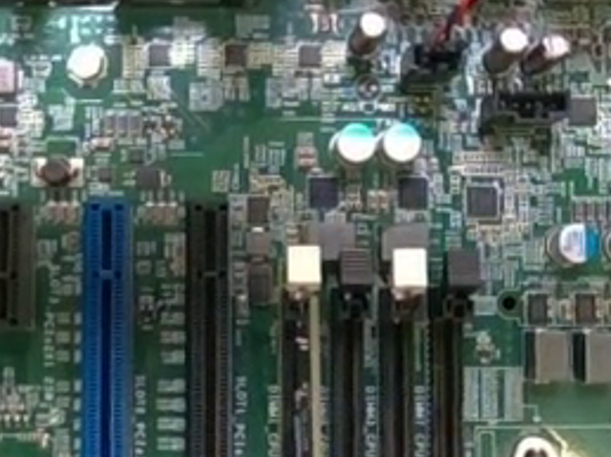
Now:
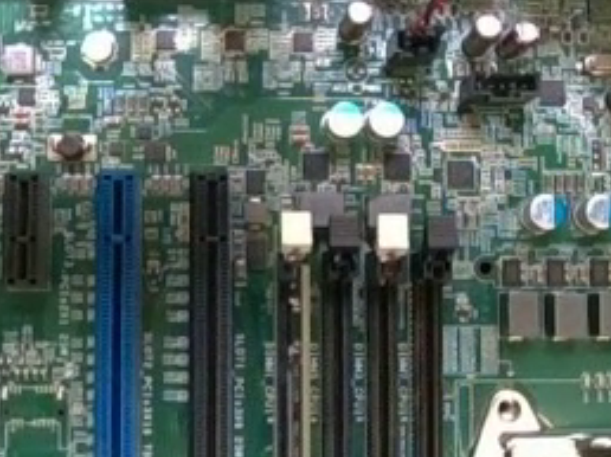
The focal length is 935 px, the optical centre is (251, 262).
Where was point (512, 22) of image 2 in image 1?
[539, 35]
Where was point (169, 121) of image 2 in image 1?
[163, 144]
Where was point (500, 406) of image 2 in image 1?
[525, 454]
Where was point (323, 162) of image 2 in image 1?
[331, 188]
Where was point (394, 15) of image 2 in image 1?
[409, 27]
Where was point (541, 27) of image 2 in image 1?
[570, 40]
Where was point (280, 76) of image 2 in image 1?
[285, 94]
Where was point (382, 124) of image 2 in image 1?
[397, 147]
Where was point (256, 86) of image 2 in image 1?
[259, 105]
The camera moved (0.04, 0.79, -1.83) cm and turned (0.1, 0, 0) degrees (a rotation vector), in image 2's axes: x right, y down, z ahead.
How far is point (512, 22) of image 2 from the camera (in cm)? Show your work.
In image 1: (539, 35)
Lens distortion: small
With the camera's turn undone = (539, 35) rotated by (-0.1, 0, 0) degrees = (539, 37)
Shift in x = 539 − 512 = 27 px
Pixels from centre = 539 − 251 = 288 px
Depth = (focal length × move right − pixels from centre × move ahead) / shift = (935 × 0.04 − 288 × (-1.83)) / 27 = (37.4 − (-527.04)) / 27 = 564.44 / 27 = 20.9 cm
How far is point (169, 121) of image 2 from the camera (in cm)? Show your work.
In image 1: (163, 144)
Lens distortion: small
With the camera's turn undone = (163, 144) rotated by (-0.1, 0, 0) degrees = (163, 146)
Shift in y = 146 − 121 = 25 px
Pixels from centre = 146 − 262 = -116 px
Depth = (focal length × move down − pixels from centre × move ahead) / shift = (935 × 0.79 − (-116) × (-1.83)) / 25 = (738.65 − 212.28) / 25 = 526.37 / 25 = 21.1 cm
